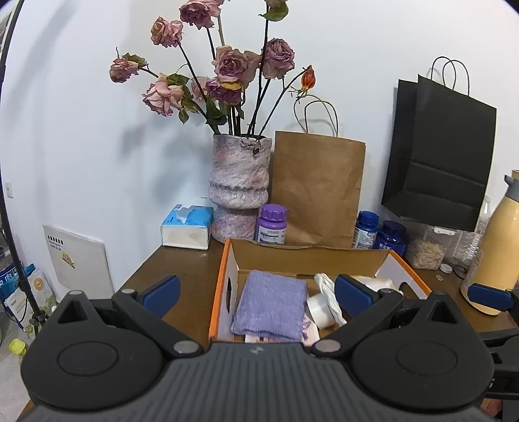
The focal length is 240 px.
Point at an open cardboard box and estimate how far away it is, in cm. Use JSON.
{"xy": [224, 282], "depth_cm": 31.2}
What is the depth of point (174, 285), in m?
0.126
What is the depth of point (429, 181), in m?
0.430
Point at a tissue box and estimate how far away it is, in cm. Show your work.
Pixel: (188, 227)
Endpoints: (161, 224), (210, 228)
Size in the image = sqrt((210 - 161)**2 + (228 - 224)**2) = 49 px
Physical size ~ 10.4 cm
Distance = focal length * physical size / size in the image = 240 * 10.4 / 49 = 50.9 cm
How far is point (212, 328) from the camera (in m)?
0.222
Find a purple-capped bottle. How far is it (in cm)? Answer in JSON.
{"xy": [271, 224], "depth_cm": 49.5}
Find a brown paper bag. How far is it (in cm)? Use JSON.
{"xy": [318, 185], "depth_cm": 50.7}
